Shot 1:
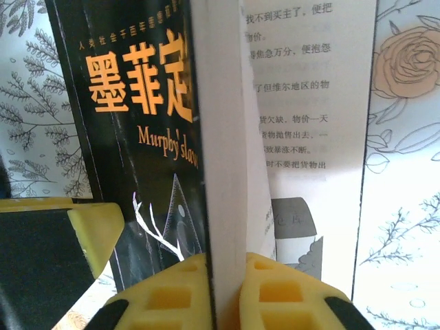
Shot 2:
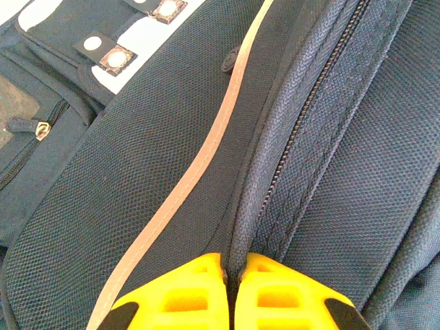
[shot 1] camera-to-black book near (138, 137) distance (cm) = 13.5
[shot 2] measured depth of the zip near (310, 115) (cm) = 9.1
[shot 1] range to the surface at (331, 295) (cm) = 6.2
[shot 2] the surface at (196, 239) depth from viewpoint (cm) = 11.7
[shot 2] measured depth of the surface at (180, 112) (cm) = 16.0
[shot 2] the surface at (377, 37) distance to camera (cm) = 9.1
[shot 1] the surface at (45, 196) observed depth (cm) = 19.2
